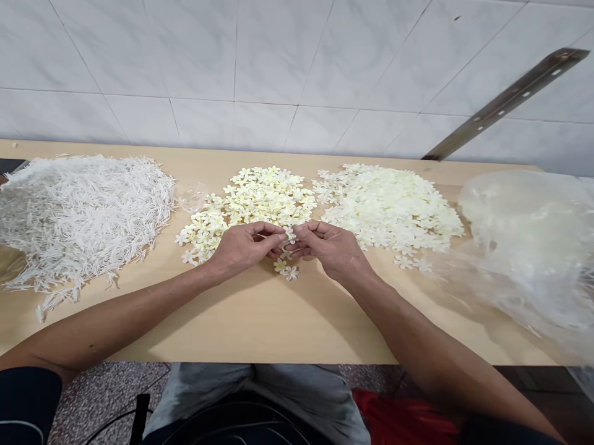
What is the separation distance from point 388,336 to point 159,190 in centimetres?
51.3

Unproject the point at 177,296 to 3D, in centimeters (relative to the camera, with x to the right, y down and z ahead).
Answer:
(-15.0, 12.7, 22.0)

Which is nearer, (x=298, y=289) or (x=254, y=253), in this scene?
(x=254, y=253)

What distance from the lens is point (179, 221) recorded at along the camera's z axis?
0.357 m

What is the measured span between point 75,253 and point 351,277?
43.0 centimetres

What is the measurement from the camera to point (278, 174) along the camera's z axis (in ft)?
1.634

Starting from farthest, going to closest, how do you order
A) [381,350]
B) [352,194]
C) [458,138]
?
[458,138]
[352,194]
[381,350]

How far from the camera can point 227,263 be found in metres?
0.246

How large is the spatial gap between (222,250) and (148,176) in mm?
327

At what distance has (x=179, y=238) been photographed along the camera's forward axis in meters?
0.331

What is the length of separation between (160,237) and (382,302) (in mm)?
378

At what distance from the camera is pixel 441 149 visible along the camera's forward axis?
2.345ft

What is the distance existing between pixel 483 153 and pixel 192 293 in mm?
984

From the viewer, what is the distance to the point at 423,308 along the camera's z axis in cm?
41.9

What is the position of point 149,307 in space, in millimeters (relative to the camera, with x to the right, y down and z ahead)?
(-177, 140, 202)

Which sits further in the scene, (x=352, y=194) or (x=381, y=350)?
(x=352, y=194)

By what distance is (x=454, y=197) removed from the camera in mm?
647

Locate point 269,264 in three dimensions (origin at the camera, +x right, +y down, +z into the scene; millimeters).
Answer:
(-52, 102, 360)

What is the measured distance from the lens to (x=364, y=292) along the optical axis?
0.304 metres

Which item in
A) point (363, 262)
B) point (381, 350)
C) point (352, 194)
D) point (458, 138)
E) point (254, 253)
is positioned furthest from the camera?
point (458, 138)

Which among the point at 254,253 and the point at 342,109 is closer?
the point at 254,253

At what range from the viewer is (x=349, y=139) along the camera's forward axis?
605 millimetres

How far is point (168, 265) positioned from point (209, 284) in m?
0.125
